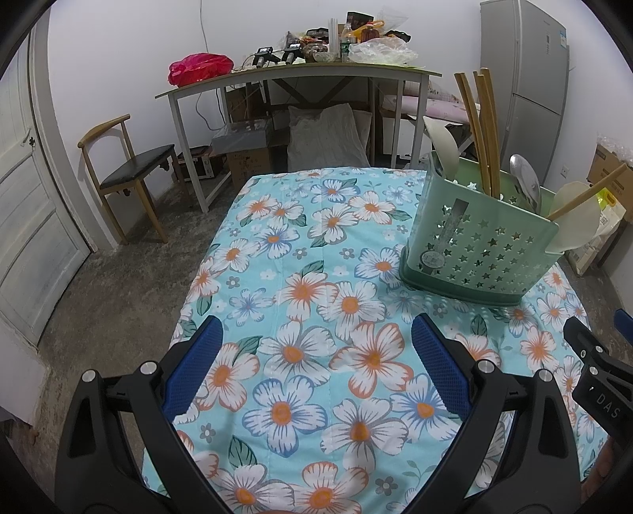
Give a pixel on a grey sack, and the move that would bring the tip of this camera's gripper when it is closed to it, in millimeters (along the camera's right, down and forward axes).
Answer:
[325, 138], offset (41, -691, 1178)

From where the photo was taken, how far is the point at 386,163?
61.76 inches

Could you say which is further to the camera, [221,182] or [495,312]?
[221,182]

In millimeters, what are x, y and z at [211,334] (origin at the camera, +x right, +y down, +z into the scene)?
(-47, 36, 95)

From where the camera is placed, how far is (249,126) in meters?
1.160

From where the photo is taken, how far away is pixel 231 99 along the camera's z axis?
1.385 meters

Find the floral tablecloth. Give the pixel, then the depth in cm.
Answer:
(317, 277), 26.7 cm

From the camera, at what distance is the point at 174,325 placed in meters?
0.756

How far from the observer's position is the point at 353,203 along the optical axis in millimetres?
350

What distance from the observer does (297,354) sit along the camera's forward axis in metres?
0.200

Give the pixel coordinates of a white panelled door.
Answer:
(28, 222)

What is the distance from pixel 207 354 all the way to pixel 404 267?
0.766 ft

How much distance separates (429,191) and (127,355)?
1030 millimetres

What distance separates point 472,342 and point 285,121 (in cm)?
169.7

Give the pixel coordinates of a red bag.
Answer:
(198, 67)

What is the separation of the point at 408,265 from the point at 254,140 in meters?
1.090

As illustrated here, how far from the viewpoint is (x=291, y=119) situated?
1.260 metres

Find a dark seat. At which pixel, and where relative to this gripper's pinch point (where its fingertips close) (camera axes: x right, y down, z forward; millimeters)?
[140, 165], offset (-887, -468, 787)

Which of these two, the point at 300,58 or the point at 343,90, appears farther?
the point at 343,90

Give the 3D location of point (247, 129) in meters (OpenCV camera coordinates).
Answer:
(-0.364, -0.637, 1.111)

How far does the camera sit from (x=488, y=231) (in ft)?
0.575

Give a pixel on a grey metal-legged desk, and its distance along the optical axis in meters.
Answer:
(299, 72), 0.720 meters

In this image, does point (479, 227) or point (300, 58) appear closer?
point (479, 227)
